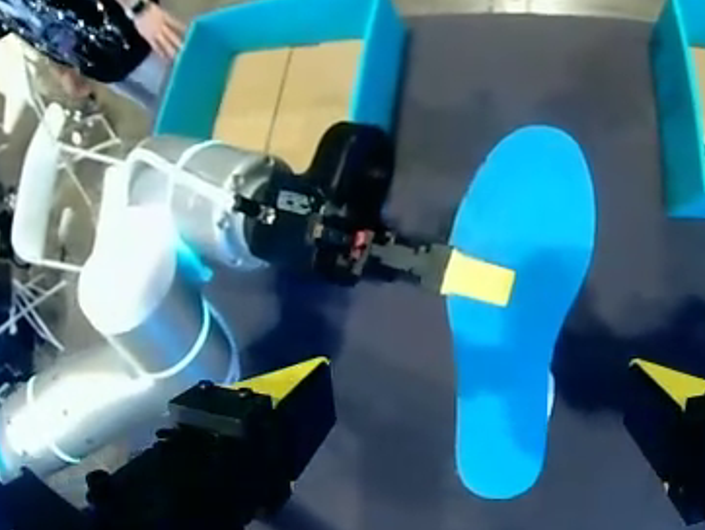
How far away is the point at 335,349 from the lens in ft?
1.975

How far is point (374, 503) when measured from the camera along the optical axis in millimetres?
567

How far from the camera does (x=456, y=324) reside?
24.2cm

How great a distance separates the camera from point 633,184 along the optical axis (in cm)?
45.3

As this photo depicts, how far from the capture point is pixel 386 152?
285 mm

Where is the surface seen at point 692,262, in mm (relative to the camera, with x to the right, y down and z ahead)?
(450, 8, 414)

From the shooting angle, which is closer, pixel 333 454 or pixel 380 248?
pixel 380 248

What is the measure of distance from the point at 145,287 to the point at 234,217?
9.2 cm

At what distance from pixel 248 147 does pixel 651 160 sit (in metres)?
0.650

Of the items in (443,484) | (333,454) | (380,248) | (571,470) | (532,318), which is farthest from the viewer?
(333,454)

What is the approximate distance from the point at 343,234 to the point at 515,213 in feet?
0.348

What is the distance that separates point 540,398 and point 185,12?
2.676 meters

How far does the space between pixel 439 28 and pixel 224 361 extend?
1.887ft

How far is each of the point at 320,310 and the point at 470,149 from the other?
0.323 metres

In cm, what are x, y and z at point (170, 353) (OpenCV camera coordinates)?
(-15.4, 7.4, 31.1)

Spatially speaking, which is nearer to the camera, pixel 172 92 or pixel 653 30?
pixel 653 30

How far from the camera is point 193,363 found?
0.328m

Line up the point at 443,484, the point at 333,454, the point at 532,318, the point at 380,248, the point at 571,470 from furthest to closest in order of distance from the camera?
the point at 333,454
the point at 443,484
the point at 571,470
the point at 380,248
the point at 532,318

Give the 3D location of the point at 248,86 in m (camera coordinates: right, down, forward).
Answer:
(-0.213, -0.317, 0.705)

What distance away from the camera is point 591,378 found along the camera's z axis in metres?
0.463

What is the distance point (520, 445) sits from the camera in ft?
0.755

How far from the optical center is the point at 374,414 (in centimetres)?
57.3

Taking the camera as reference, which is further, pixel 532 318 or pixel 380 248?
pixel 380 248
